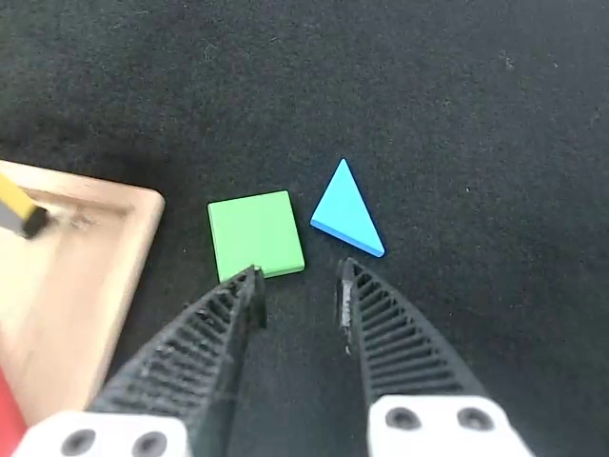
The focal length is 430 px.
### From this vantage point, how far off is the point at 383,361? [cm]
9.5cm

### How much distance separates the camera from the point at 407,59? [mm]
235mm

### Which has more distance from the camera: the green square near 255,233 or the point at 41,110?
The point at 41,110

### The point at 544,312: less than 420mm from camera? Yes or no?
Yes

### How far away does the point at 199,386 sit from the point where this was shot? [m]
0.087m

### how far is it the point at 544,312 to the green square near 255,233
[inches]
5.0in

